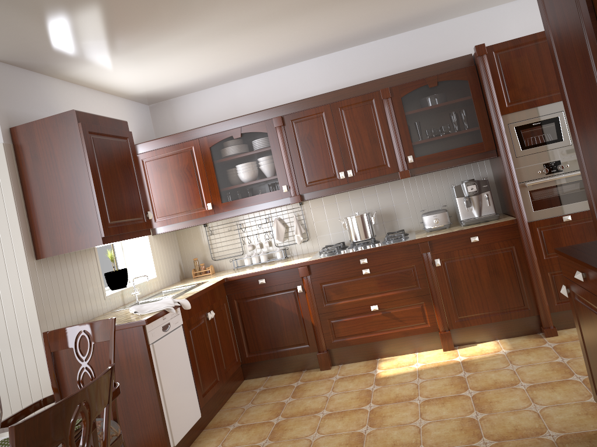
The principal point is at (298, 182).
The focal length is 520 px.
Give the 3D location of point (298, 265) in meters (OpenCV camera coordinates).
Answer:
(0.00, 0.62, 3.84)

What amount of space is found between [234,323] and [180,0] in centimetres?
241

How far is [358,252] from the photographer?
3.75 m

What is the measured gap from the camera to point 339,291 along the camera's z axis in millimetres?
3820

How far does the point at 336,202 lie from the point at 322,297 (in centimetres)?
90

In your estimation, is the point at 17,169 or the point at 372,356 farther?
the point at 372,356

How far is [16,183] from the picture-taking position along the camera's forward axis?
9.63ft

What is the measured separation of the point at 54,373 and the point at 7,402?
35.2 inches

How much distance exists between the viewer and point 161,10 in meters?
2.83

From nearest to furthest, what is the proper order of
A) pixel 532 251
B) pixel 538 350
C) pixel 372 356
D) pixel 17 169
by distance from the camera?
pixel 17 169 → pixel 538 350 → pixel 532 251 → pixel 372 356

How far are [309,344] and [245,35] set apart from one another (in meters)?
2.29

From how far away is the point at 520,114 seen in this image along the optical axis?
3.57 meters

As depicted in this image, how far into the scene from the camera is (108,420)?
1262 millimetres

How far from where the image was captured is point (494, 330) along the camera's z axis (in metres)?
3.62

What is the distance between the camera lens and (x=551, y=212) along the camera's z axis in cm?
352

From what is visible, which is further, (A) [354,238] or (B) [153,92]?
(B) [153,92]

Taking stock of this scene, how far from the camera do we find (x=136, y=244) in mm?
4227

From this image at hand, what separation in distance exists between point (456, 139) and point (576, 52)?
1832mm

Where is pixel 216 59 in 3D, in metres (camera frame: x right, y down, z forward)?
(-0.62, -0.93, 3.88)

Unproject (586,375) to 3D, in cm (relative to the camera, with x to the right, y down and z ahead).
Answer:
(154, 103, 276)

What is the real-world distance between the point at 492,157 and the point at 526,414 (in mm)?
1821

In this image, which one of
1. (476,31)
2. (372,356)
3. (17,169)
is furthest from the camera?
(476,31)

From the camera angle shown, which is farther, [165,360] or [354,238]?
[354,238]
